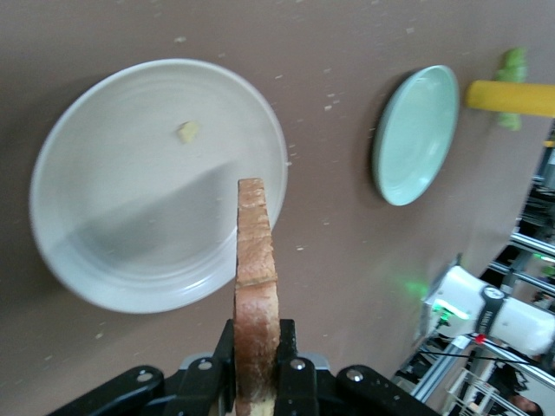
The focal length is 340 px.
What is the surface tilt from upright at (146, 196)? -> 87 deg
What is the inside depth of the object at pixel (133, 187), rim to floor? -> 1.5 cm
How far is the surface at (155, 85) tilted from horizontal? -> 29 deg
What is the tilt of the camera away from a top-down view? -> 48 deg
